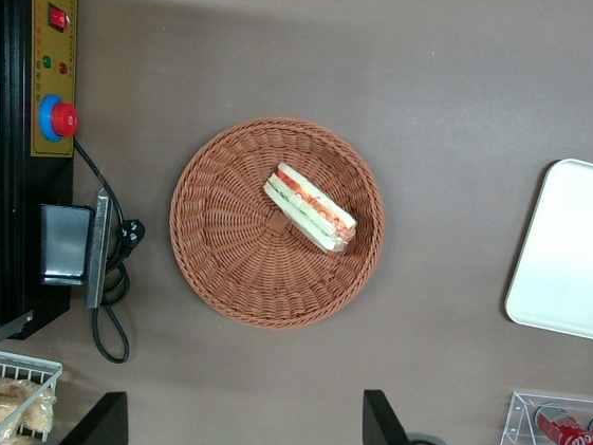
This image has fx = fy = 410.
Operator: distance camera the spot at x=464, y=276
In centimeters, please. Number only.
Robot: 63.4
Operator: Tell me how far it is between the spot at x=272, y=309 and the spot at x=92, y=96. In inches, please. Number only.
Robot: 15.5
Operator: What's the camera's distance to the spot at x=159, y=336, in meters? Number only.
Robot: 0.636
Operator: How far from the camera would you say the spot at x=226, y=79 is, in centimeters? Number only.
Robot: 58.4
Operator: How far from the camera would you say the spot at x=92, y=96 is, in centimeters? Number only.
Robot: 58.3
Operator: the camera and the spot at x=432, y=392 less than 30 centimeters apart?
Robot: no
